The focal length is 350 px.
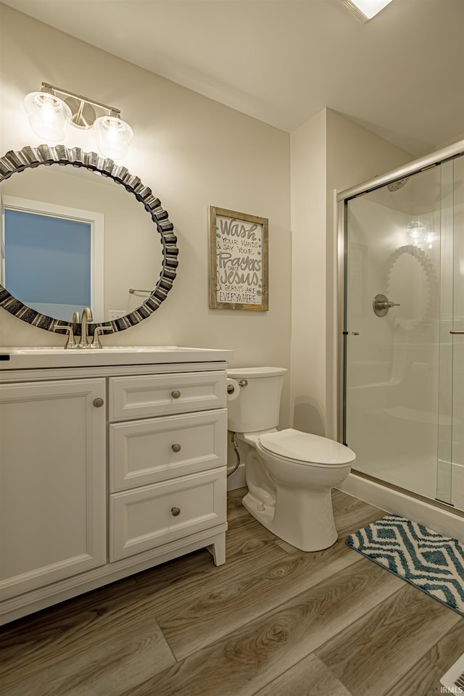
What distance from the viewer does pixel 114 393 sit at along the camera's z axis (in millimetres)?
1181

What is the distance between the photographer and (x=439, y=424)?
1.93 meters

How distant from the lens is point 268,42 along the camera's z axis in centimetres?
167

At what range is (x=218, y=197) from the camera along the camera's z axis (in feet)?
6.72

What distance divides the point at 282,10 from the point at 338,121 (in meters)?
0.84

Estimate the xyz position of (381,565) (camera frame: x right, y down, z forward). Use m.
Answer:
(0.61, 0.88, 1.41)

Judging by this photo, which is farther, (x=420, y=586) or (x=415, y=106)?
(x=415, y=106)

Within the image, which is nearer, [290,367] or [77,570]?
[77,570]

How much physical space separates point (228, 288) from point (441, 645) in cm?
176

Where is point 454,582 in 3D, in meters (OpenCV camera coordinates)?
(0.83, 0.88, 1.29)

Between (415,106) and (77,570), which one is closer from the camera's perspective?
(77,570)

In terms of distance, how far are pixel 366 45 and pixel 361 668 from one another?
251cm

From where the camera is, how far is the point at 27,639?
108cm

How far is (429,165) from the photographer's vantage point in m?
1.76

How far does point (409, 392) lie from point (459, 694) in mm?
1474

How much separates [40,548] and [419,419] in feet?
6.58

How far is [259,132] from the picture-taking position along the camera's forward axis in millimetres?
2227

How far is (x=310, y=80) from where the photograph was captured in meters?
1.92

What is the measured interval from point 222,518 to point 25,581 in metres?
0.70

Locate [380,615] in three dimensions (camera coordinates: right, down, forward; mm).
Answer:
(500, 900, 1164)

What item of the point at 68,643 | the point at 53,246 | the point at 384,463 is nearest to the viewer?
the point at 68,643

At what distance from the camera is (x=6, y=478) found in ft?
3.30

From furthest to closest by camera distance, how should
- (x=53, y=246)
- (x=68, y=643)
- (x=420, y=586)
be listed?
1. (x=53, y=246)
2. (x=420, y=586)
3. (x=68, y=643)
